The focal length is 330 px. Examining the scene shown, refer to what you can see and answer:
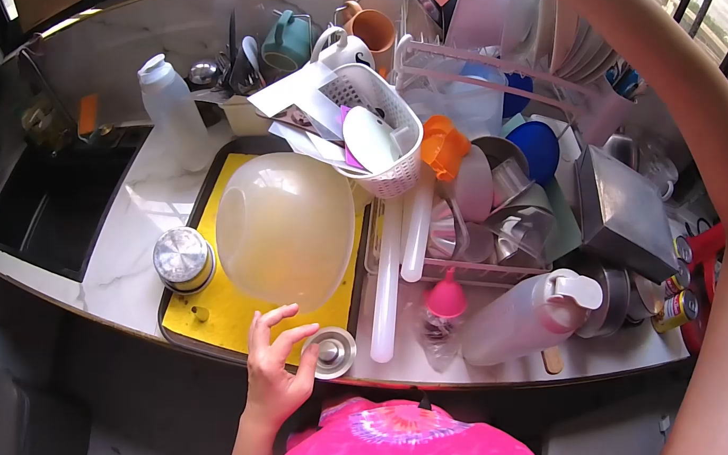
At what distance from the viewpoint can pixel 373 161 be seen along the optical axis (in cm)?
38.8

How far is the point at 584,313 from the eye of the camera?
0.270 m

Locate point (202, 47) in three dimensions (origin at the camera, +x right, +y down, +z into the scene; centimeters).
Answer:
(-35.4, -40.4, 57.8)

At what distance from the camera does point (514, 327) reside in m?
0.344

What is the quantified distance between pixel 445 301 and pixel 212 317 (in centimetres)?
37.9

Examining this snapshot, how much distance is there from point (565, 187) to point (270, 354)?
1.741 ft

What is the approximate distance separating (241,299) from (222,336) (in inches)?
2.82

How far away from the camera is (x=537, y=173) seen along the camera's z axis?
499 millimetres

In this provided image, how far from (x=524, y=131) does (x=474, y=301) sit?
1.090 ft

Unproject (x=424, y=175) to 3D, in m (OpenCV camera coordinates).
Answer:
(0.088, -0.076, 0.464)

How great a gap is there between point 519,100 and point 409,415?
1.918 ft

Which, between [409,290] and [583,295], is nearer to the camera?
[583,295]

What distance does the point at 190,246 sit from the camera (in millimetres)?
490

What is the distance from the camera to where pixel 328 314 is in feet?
1.666

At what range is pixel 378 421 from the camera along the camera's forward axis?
321mm

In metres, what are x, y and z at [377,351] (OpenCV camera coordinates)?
(0.016, 0.142, 0.356)

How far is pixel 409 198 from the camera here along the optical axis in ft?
1.560

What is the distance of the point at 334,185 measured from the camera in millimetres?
405

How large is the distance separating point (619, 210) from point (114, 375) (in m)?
1.534

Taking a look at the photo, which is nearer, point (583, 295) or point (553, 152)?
point (583, 295)
